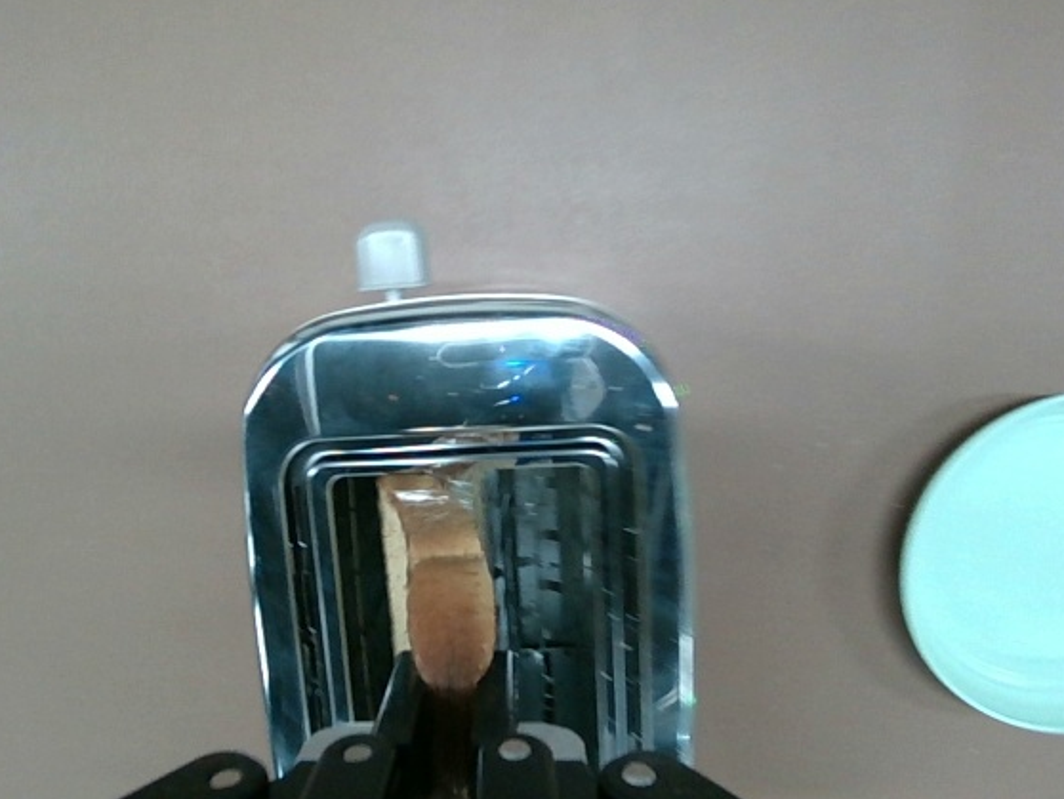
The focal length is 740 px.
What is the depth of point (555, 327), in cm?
23.6
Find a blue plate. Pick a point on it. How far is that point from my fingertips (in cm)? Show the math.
Where the fingertips would meet: at (453, 693), depth ≈ 16.4 cm
Blue plate: at (1003, 540), depth ≈ 42.1 cm
Ahead = object depth − fingertip depth = 42.1 − 16.4 = 25.7 cm
Right of the fingertips ≈ 30.0 cm
Down from the fingertips ≈ 1.0 cm
Total distance = √(ahead² + right² + down²) = √(25.7² + 30.0² + 1.0²) = 39.5 cm
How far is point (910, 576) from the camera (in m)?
0.415
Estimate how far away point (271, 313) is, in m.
0.421
